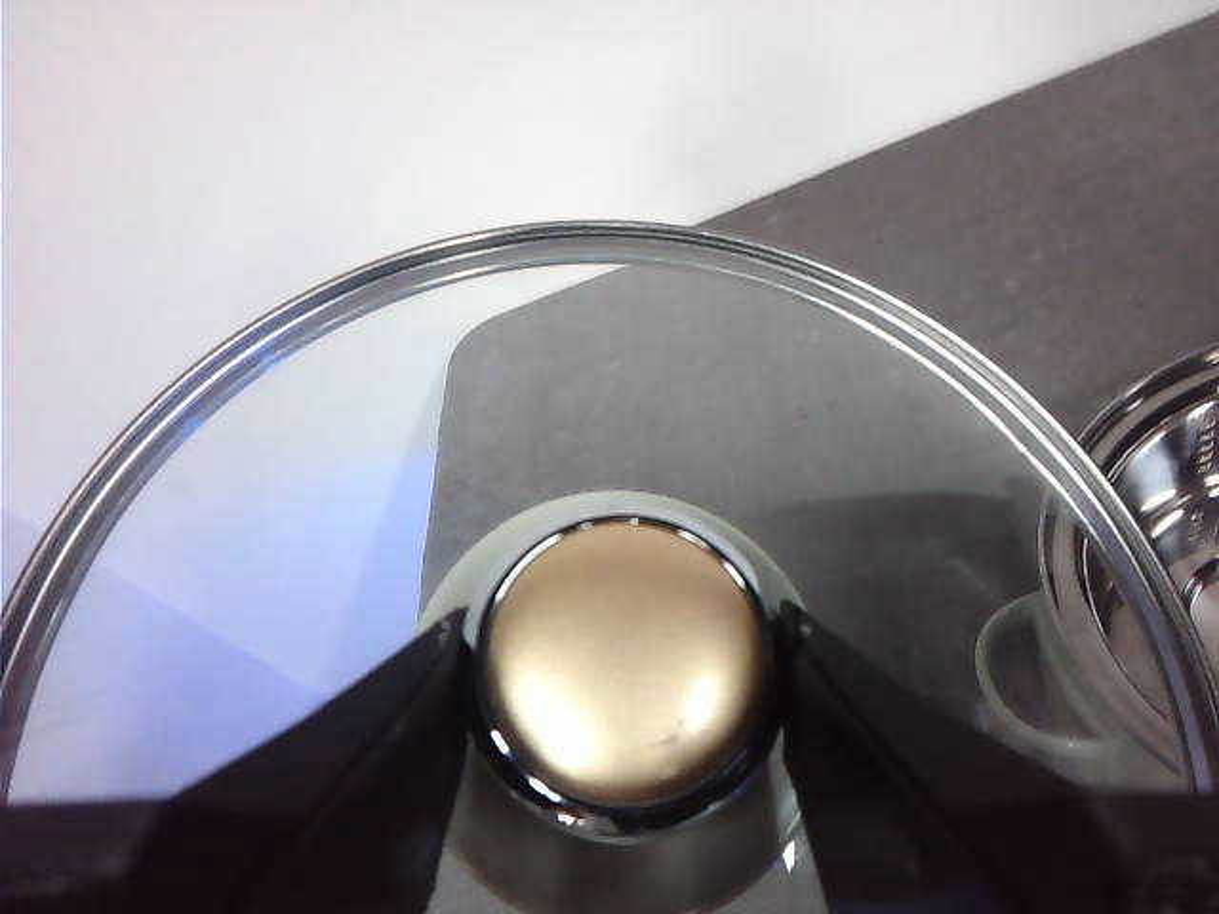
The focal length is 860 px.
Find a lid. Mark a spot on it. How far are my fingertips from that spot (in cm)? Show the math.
Where the fingertips would meet: at (623, 632), depth ≈ 13.3 cm
Lid: at (259, 541), depth ≈ 84.2 cm
Ahead = object depth − fingertip depth = 84.2 − 13.3 = 70.9 cm
Right of the fingertips ≈ -35.3 cm
Down from the fingertips ≈ 5.4 cm
Distance = √(ahead² + right² + down²) = √(70.9² + (-35.3)² + 5.4²) = 79.4 cm
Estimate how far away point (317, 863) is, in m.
0.078
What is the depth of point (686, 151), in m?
0.783
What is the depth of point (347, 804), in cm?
8.3
